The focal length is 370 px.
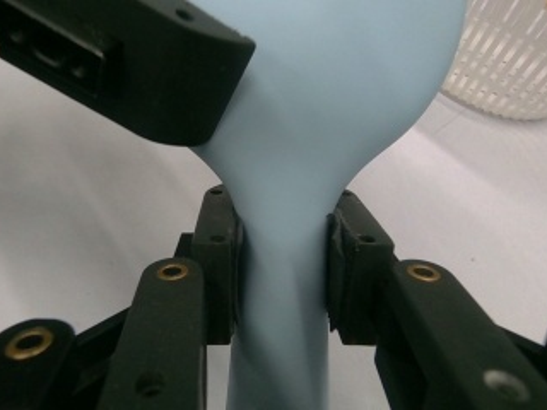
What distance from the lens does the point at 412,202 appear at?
0.208m

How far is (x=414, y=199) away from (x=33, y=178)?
0.206 metres

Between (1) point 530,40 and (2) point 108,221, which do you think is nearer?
(2) point 108,221

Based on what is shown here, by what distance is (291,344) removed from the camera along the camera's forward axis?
87mm

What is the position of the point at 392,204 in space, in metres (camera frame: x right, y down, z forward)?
(0.064, 0.000, 0.206)

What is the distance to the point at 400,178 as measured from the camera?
21.8cm

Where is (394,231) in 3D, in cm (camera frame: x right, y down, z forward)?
(6.2, 1.4, 19.6)

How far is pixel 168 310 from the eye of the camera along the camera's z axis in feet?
0.194

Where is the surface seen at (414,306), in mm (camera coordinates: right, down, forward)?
(24, 17, 64)

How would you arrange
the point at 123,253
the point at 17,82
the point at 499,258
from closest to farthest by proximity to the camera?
the point at 123,253 → the point at 499,258 → the point at 17,82

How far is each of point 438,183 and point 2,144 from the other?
9.77 inches

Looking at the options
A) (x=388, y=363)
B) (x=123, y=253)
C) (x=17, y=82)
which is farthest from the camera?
(x=17, y=82)

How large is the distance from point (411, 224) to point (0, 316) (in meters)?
0.197

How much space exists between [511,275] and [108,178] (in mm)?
211

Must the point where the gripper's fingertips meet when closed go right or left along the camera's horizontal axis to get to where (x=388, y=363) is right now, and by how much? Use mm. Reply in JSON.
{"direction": "right", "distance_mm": 21}

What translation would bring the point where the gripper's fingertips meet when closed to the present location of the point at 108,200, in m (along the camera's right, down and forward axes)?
(-0.086, -0.009, 0.073)

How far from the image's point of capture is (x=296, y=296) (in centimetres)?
8.8

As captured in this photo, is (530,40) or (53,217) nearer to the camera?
(53,217)

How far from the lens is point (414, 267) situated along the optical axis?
7.6 centimetres

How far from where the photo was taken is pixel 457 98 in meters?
0.261

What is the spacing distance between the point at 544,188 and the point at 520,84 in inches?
2.49

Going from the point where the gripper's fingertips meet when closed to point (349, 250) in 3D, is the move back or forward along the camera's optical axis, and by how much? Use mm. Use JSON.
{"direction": "back", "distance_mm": 35}

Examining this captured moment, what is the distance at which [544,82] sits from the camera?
226 mm

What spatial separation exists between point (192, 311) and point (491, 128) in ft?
0.836

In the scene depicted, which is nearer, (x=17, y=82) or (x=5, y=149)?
(x=5, y=149)

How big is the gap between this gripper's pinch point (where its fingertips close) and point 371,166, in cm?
12.5

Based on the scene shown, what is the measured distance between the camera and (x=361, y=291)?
77 mm
